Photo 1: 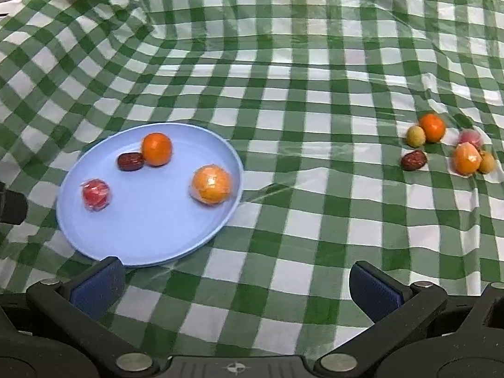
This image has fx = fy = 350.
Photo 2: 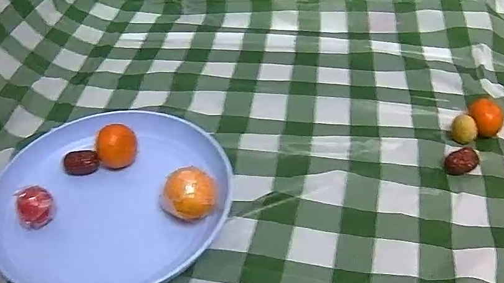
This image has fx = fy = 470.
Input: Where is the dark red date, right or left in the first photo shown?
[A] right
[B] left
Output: B
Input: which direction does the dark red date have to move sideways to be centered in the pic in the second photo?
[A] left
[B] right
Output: B
